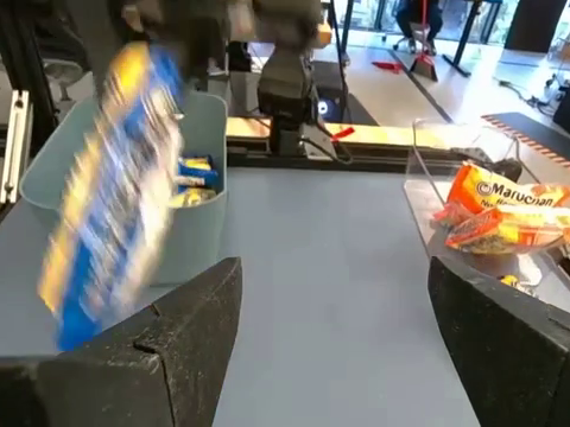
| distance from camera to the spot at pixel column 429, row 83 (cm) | 358.1 |
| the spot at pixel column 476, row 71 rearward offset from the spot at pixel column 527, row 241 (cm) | 362.1 |
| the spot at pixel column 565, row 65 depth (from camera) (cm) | 384.2 |
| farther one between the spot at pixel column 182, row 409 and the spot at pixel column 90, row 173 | spot at pixel column 90, row 173 |
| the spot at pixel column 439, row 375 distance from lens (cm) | 36.3 |
